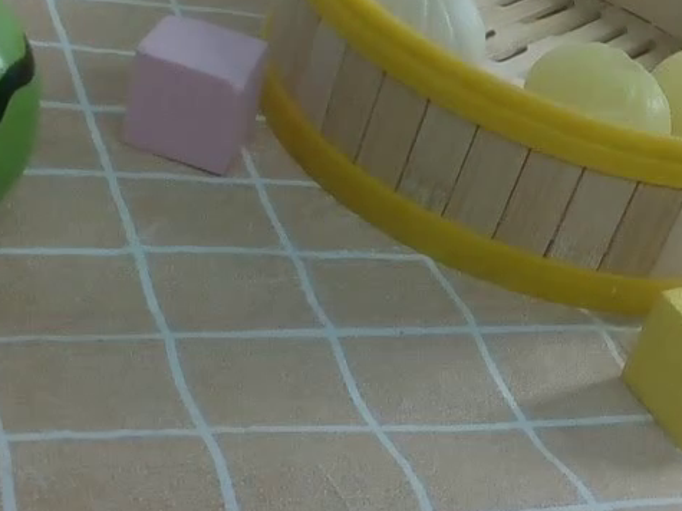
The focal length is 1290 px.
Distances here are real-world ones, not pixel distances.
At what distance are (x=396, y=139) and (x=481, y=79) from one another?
38 mm

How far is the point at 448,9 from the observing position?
1.445ft

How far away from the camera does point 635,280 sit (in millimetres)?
420

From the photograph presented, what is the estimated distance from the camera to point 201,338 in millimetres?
358

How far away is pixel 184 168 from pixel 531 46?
16.9 cm

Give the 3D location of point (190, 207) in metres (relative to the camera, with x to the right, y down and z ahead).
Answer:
(-0.046, -0.015, 0.405)

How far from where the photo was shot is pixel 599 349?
407 mm

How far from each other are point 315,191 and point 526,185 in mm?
73

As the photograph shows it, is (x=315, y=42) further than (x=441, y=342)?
Yes

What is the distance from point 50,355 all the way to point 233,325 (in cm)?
5.3

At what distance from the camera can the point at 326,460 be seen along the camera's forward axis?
333 millimetres

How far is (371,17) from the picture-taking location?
0.40 metres

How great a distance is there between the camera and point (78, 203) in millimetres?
391

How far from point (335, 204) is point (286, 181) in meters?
0.02

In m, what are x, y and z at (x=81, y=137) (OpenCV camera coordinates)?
(-0.082, -0.038, 0.420)

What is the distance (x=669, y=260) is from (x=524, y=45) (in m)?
0.14

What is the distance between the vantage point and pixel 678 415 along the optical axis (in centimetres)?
37.5

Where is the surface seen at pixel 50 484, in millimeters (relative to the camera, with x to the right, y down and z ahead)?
(-65, 52, 302)

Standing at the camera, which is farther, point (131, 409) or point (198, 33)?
point (198, 33)

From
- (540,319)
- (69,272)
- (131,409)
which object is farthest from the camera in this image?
(540,319)

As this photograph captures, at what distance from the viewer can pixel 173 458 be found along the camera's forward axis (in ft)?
1.04

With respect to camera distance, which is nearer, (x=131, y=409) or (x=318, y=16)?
(x=131, y=409)

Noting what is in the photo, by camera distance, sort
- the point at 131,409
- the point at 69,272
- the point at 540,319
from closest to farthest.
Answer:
the point at 131,409
the point at 69,272
the point at 540,319
